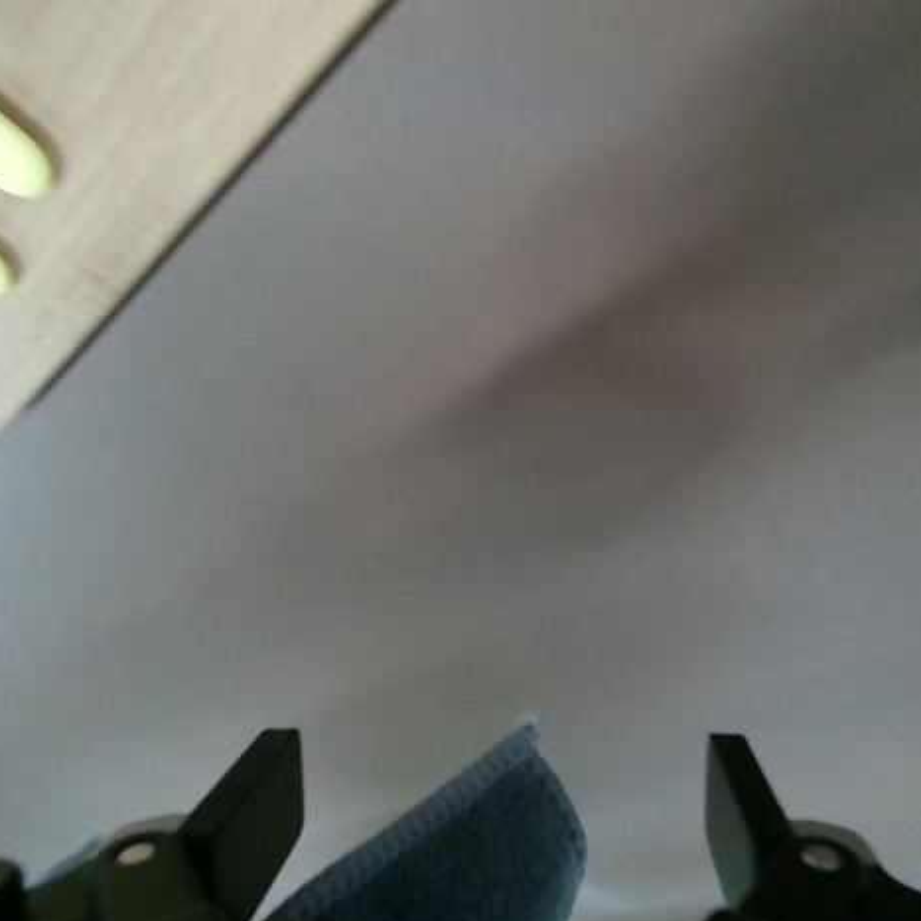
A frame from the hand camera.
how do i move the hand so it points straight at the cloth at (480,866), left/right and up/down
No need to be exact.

Jog 1 cm left and 2 cm down.

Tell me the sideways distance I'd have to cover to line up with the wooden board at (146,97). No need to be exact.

10 cm left, more or less.

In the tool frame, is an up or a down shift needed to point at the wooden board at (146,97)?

It's up.

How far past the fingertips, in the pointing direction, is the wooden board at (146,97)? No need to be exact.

7 cm from the fingertips.

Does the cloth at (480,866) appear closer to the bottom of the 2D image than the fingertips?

Yes.

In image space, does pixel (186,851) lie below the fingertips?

Yes.

